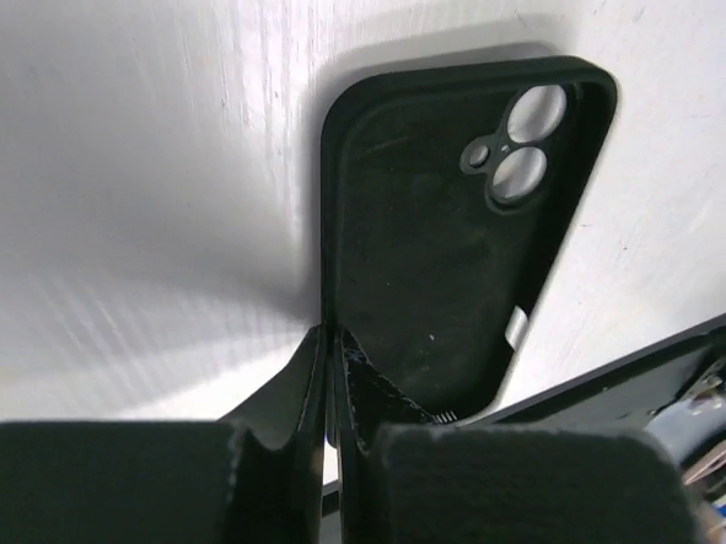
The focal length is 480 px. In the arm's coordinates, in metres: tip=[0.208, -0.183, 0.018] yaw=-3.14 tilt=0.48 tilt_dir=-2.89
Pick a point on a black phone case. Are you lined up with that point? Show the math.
Black phone case: pixel (433, 260)
Where the gripper would land: (322, 322)
Offset right in the picture ~ 0.036 m
Offset up in the picture ~ 0.016 m
Picture right, in the arm's axes = (cos(yaw), sin(yaw)) = (cos(-3.14), sin(-3.14)) = (-1.000, -0.002)
Picture up, in the arm's axes = (-sin(yaw), cos(yaw)) = (0.002, -1.000)
Move = offset right * picture right + offset up * picture up = 0.036 * (-1.000, -0.002) + 0.016 * (0.002, -1.000) = (-0.036, -0.016) m
New position = tip + move = (0.208, -0.183) + (-0.036, -0.016) = (0.172, -0.199) m
Length of the move = sqrt((-0.036)**2 + (-0.016)**2) = 0.039 m
Lined up (within 0.02 m)? 0.039 >= 0.02, so no
